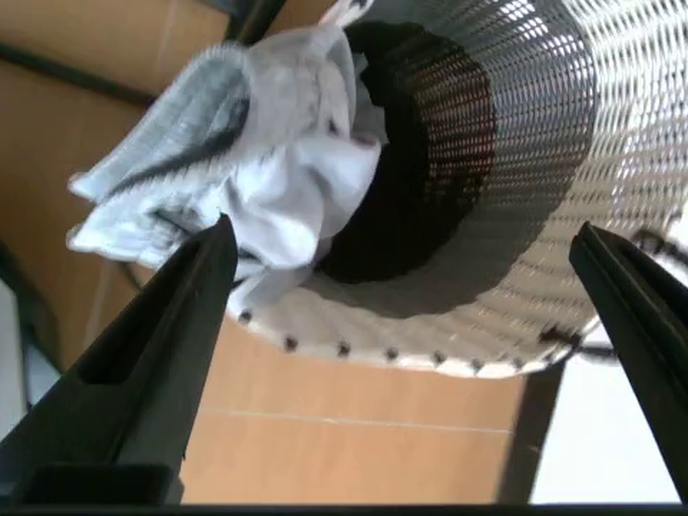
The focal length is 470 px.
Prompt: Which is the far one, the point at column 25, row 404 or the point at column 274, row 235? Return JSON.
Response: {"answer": "point at column 25, row 404"}

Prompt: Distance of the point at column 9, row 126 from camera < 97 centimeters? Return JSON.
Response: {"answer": true}

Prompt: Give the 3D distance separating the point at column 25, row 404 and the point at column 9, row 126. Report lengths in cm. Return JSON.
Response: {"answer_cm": 29.9}

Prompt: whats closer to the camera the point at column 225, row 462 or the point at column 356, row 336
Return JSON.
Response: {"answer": "point at column 356, row 336"}

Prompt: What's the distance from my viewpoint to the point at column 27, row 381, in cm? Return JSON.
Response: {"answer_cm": 42.1}

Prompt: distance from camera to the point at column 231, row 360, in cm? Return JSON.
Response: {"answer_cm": 72.4}

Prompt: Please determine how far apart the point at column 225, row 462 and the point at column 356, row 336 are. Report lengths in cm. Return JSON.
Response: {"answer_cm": 52.9}

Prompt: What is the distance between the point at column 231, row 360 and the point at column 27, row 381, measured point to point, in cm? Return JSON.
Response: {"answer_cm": 32.4}

